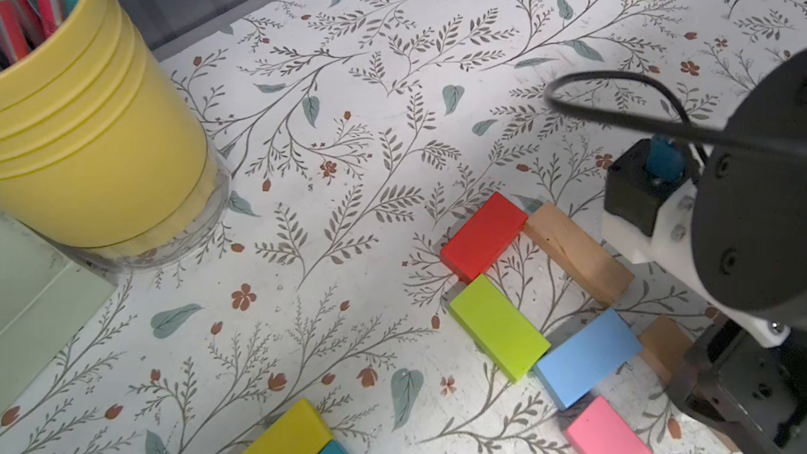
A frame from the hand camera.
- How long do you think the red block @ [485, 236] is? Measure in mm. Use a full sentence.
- A ruler laid along the red block @ [485, 236] would read about 62 mm.
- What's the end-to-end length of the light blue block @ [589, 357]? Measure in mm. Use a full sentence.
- In the real world, the longest dimension of the light blue block @ [589, 357] is about 63 mm.
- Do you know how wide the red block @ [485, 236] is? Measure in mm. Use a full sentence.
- The physical width of the red block @ [485, 236] comes out to 31 mm.
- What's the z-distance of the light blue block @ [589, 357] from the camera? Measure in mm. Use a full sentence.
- The light blue block @ [589, 357] is at a depth of 259 mm.
